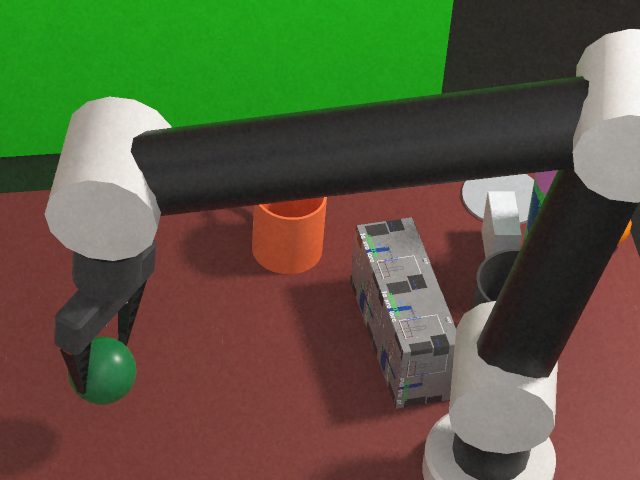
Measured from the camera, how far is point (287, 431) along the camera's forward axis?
7.516ft

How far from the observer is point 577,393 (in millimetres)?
2349

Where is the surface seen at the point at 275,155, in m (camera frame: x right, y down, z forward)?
(-0.038, -0.072, 1.943)

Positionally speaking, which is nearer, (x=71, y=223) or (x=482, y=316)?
(x=71, y=223)

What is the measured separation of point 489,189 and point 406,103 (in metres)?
0.62

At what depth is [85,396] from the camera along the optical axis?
7.218ft

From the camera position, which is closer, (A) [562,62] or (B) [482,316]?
(B) [482,316]

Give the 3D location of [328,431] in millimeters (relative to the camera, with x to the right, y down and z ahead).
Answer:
(9, 194, 2294)

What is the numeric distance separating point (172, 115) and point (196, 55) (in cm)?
13.5

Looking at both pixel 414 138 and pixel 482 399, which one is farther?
pixel 482 399

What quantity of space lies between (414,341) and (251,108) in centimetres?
157.0

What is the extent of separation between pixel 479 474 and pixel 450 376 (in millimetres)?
131

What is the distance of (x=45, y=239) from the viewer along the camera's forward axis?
8.057 ft

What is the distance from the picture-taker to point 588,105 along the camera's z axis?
6.143ft

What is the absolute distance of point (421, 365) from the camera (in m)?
2.28

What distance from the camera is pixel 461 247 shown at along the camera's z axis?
2.48 m

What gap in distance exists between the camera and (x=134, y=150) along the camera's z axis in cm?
198.0
